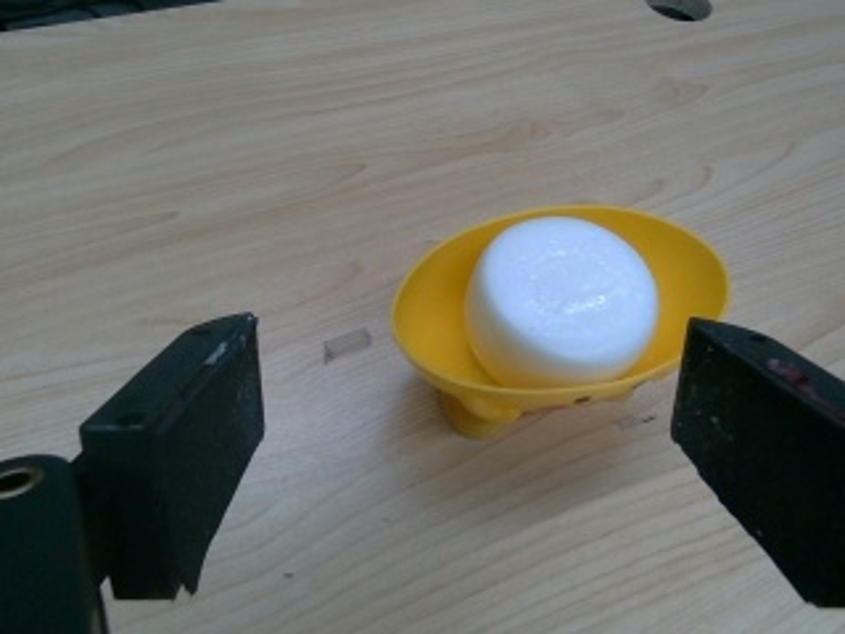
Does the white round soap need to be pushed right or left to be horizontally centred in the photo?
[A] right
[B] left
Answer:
[B]
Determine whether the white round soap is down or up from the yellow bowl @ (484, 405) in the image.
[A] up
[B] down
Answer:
[A]
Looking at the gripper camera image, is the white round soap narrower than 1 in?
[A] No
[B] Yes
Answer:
[A]
